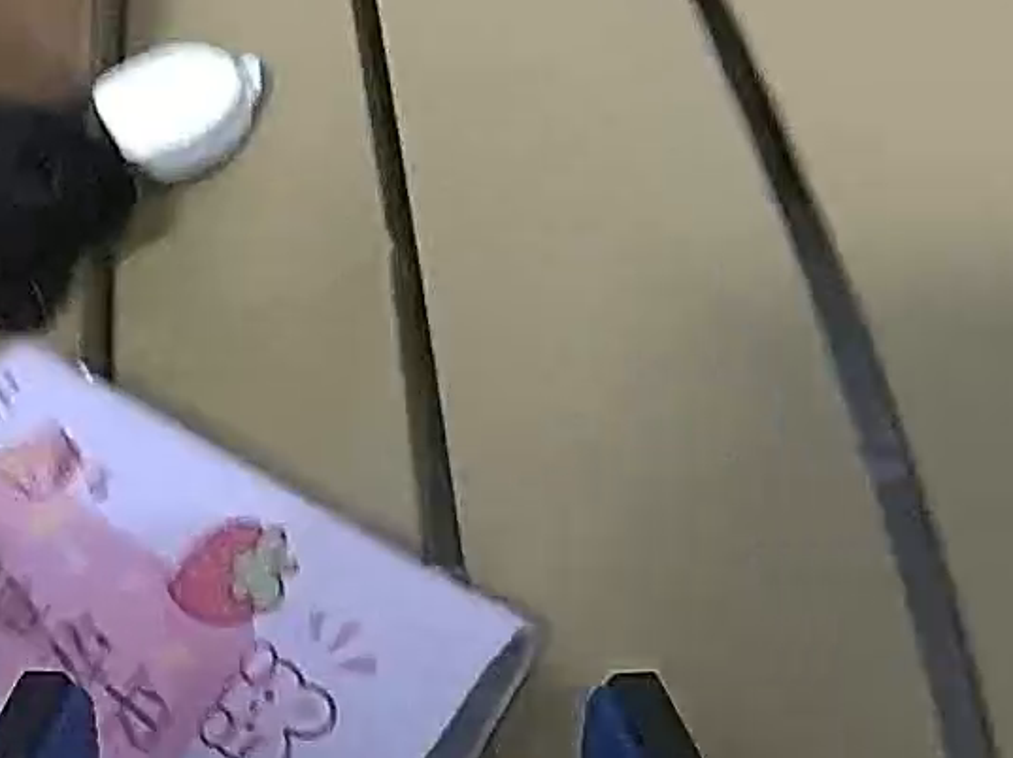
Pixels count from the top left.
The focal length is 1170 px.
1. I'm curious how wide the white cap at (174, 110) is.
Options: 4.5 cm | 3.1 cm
3.1 cm
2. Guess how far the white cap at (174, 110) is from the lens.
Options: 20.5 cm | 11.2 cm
20.5 cm
